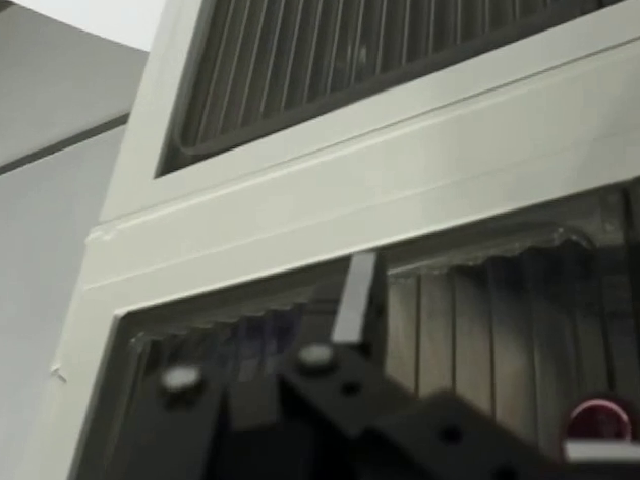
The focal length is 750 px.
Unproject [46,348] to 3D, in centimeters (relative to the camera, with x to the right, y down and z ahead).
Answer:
(-29.2, 11.6, 88.2)

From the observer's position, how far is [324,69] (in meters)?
0.302

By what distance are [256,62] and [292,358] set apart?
23.9 cm

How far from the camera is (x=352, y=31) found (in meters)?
0.303

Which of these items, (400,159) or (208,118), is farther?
(208,118)

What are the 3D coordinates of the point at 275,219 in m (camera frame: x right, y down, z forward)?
(-0.015, -0.008, 0.272)

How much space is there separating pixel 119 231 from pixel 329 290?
12.8 centimetres

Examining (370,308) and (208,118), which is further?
(208,118)

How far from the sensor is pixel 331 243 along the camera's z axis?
0.814 feet

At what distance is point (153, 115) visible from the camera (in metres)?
0.368

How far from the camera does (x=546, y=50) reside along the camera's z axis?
0.222m

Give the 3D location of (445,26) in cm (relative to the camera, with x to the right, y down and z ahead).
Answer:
(4.6, -8.0, 27.2)

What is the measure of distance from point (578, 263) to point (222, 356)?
0.132 metres

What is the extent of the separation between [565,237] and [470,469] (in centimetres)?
12.7

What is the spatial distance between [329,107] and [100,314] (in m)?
0.121

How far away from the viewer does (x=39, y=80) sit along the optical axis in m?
1.225

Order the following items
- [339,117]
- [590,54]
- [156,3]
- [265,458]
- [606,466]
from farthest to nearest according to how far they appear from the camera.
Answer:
[156,3] → [339,117] → [590,54] → [265,458] → [606,466]

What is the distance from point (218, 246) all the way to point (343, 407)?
0.612ft

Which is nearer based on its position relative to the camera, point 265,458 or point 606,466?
point 606,466

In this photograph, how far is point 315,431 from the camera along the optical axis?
0.371 feet

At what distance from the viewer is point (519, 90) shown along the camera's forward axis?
22.3 centimetres

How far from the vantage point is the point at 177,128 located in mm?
348

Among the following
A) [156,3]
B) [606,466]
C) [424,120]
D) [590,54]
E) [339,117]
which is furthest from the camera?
[156,3]
